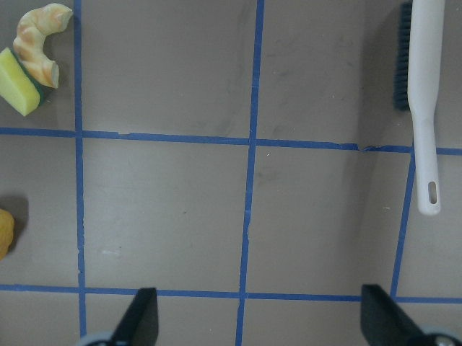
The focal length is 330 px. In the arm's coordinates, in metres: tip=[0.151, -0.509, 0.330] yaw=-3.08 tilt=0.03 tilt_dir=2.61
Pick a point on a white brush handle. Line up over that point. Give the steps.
White brush handle: pixel (427, 21)
Spot straight below the gripper: (235, 187)
Offset right in the image ≈ 0.243 m
Offset up in the image ≈ 0.217 m
Image right, in the arm's axes = (cos(yaw), sin(yaw)) = (cos(-3.08), sin(-3.08)) = (-0.998, -0.062)
Image up, in the arm's axes = (-sin(yaw), cos(yaw)) = (0.062, -0.998)
Move = offset right · image right + offset up · image up = 0.243 · (-0.998, -0.062) + 0.217 · (0.062, -0.998) = (-0.229, -0.232) m
Target = tip + move = (0.151, -0.509) + (-0.229, -0.232) = (-0.078, -0.741) m
Length of the move = √((-0.229)² + (-0.232)²) = 0.326 m
Lined up to begin with (within 0.02 m)? 0.326 ≥ 0.02, so no
